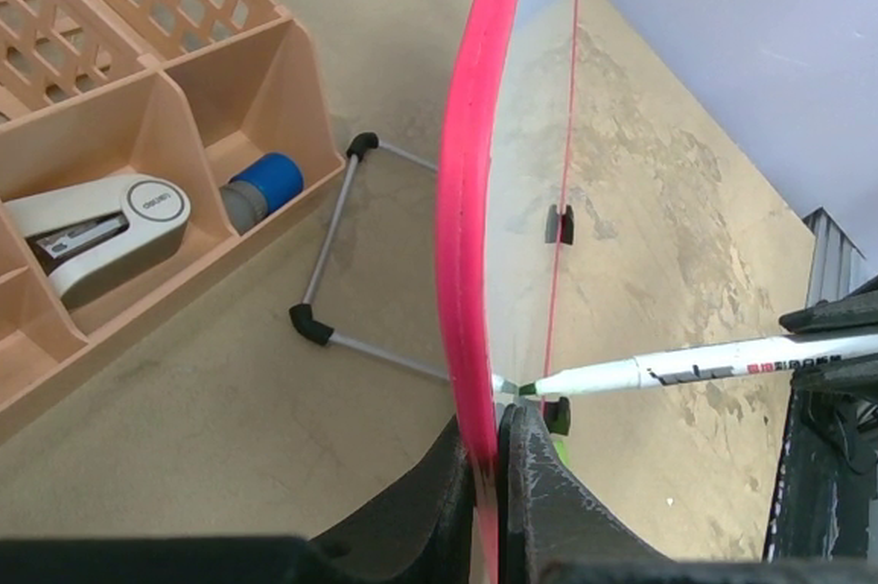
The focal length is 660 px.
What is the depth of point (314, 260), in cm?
36.7
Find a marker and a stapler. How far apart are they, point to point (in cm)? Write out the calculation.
Marker: at (788, 352), depth ≈ 19.0 cm
Stapler: at (102, 227), depth ≈ 25.4 cm
Offset across the image ≈ 24.8 cm
Depth offset = 25.4 − 19.0 = 6.4 cm
Straight-line distance = √(offset across the image² + depth offset²) = √(24.8² + 6.4²) = 25.6 cm
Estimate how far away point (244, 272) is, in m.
0.338
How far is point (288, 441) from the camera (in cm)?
31.3
